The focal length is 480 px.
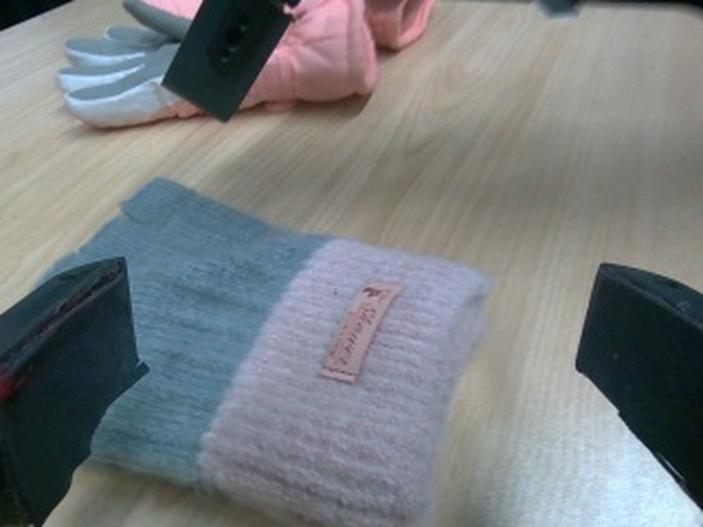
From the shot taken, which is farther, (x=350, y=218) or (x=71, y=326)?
(x=350, y=218)

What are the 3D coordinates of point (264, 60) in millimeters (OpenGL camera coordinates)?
(-25, 59, -136)

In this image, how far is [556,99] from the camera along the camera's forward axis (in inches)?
10.79

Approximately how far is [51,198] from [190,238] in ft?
0.333

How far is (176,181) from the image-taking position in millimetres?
238

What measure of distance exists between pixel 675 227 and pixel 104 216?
0.810 ft

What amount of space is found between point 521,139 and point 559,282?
0.099 m

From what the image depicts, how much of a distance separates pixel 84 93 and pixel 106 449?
22.7 centimetres

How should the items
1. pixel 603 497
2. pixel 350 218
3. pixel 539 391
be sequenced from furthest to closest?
pixel 350 218
pixel 539 391
pixel 603 497

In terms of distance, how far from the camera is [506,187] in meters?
0.219

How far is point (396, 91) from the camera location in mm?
295

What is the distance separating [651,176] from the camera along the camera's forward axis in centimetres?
21.9

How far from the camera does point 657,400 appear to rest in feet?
0.268

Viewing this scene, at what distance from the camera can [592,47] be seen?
1.057ft

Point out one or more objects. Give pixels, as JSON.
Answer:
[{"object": "small orange label", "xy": [356, 330]}, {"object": "glove", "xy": [286, 363]}]

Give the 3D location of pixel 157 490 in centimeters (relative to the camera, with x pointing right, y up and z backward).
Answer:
(-5.4, -6.4, -12.8)

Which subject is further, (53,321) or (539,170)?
(539,170)

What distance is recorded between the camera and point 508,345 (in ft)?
0.520
